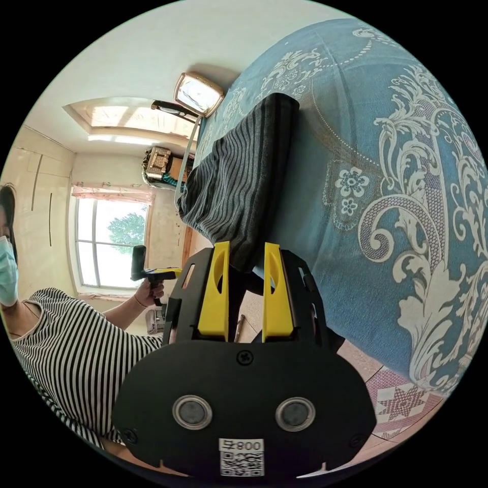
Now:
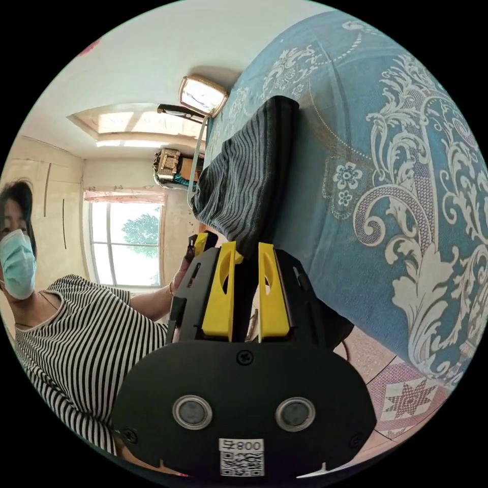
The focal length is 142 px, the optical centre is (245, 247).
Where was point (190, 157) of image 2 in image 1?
[180, 157]
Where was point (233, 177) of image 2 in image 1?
[222, 178]
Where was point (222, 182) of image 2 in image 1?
[211, 184]
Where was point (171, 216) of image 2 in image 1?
[158, 217]
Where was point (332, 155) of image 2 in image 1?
[335, 159]
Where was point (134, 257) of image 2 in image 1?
[119, 257]
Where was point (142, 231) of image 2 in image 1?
[128, 231]
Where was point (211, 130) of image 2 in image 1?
[204, 130]
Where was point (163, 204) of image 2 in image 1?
[150, 204]
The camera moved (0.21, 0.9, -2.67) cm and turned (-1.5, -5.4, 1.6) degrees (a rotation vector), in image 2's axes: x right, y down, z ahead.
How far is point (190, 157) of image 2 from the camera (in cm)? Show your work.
Same point in image 1: (180, 157)
Lens distortion: too large to triangulate
Depth by eye ≈ 222.8 cm
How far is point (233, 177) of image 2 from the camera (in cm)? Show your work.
Same point in image 1: (222, 178)
Lens distortion: too large to triangulate
Depth by eye ≈ 38.4 cm
